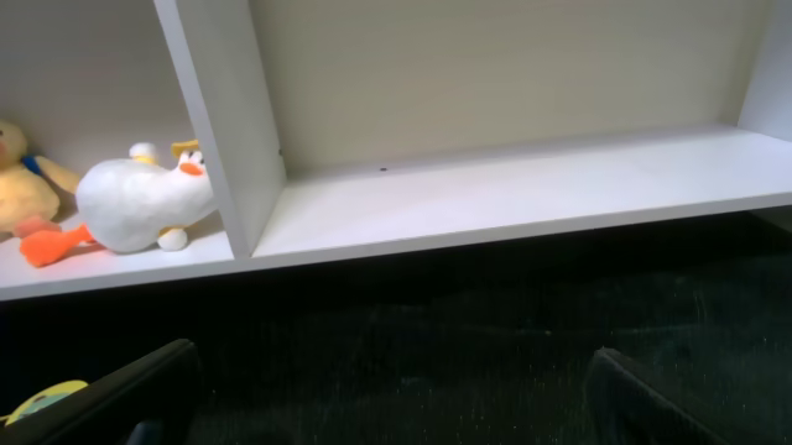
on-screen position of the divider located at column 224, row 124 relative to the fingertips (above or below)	Above.
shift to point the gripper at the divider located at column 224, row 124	12.8 cm left, 0.0 cm up.
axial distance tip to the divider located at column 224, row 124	21.9 cm.
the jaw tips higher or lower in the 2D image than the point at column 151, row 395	Higher.
